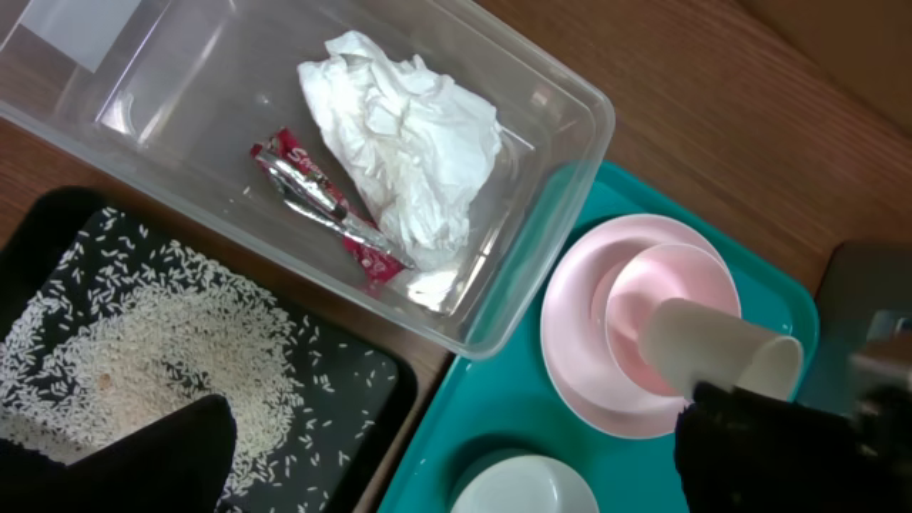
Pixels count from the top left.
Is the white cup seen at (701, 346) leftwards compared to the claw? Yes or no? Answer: no
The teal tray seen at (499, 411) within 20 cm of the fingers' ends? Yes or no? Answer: no
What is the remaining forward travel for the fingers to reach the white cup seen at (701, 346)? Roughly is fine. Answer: 18 cm
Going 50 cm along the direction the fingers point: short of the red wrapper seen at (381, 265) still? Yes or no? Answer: no
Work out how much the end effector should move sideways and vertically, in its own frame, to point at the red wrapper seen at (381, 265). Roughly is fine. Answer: left 6 cm; down 8 cm
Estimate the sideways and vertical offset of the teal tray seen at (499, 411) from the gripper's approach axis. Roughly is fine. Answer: right 3 cm; down 21 cm
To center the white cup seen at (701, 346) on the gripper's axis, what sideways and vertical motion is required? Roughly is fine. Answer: right 16 cm; down 12 cm
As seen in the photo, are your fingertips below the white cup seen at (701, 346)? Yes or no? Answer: yes
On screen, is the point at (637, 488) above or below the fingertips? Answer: below
